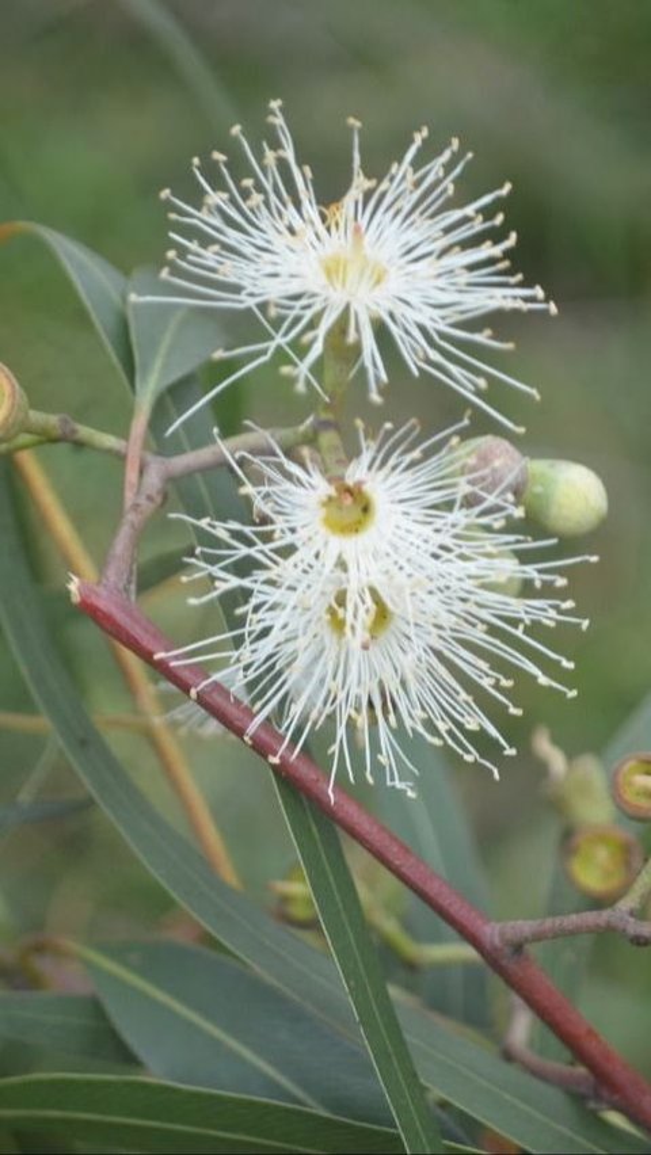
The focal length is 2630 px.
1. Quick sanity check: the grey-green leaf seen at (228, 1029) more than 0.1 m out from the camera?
Yes
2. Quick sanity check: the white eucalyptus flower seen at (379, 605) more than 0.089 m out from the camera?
Yes
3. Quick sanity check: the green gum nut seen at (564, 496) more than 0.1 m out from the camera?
Yes
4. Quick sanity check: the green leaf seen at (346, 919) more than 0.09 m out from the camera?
Yes
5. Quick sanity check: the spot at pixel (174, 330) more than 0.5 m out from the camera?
No
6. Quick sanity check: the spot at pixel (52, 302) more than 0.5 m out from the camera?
No
